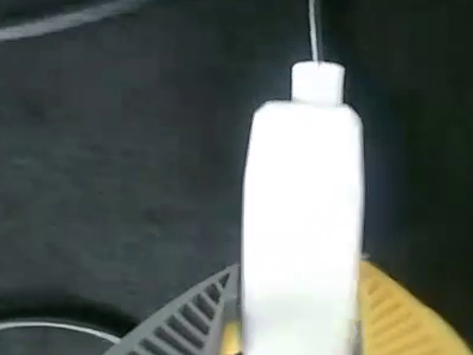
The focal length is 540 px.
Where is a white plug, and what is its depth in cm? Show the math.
Location: (302, 188)
Edge pixels: (243, 214), (361, 217)
Span in the image = sqrt((361 - 243)**2 + (217 - 214)**2) = 118 px
Real span ~ 2.4 cm
Distance = focal length * real span / span in the image = 540 * 2.4 / 118 = 11.0 cm
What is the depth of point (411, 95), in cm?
11.2
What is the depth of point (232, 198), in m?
0.125
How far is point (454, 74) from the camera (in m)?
0.110
